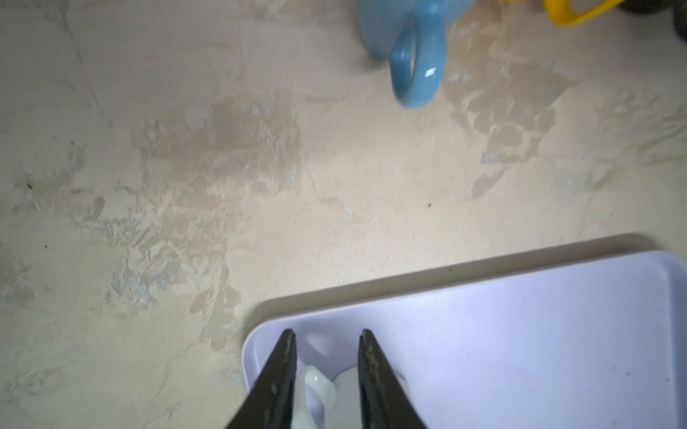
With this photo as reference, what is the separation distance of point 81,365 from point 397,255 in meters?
0.302

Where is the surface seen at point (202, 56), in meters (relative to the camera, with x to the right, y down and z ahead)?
(-0.107, -0.117, 0.199)

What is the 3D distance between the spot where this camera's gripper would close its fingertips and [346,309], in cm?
11.8

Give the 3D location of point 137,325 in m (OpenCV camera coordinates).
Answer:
(-0.175, 0.099, 0.216)

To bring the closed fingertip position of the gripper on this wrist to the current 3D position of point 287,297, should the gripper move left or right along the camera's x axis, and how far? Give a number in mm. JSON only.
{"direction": "left", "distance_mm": 40}

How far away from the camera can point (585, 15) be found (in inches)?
6.05

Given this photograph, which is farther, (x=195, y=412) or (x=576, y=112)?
(x=195, y=412)

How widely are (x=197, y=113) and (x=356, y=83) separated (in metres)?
0.135

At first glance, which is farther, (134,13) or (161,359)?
(161,359)

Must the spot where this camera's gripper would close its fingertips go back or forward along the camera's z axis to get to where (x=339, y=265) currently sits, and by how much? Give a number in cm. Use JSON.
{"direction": "forward", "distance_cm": 11.5}

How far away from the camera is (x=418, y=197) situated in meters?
0.205

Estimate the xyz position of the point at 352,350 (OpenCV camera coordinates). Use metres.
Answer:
(0.018, 0.118, 0.213)

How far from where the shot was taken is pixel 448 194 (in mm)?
205

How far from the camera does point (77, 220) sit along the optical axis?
8.25 inches

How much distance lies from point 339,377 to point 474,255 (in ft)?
0.511

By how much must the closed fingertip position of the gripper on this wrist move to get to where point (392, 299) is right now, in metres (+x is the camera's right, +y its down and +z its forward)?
(0.052, 0.023, 0.111)

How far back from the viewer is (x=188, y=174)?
206mm

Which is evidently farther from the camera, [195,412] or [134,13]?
[195,412]

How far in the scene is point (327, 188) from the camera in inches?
8.09

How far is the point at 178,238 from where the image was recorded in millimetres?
210

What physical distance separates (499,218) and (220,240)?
24.1cm

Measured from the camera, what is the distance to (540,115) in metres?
0.200

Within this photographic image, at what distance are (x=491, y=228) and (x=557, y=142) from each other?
86 millimetres

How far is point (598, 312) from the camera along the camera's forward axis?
8.19 inches

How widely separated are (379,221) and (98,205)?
0.244m
